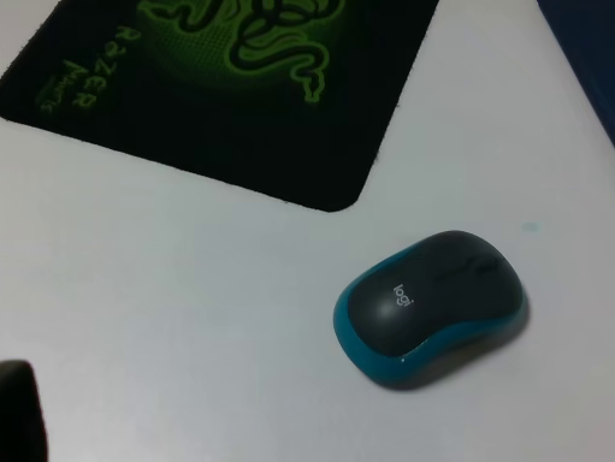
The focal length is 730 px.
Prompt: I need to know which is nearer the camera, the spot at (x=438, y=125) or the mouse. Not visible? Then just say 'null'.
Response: The mouse.

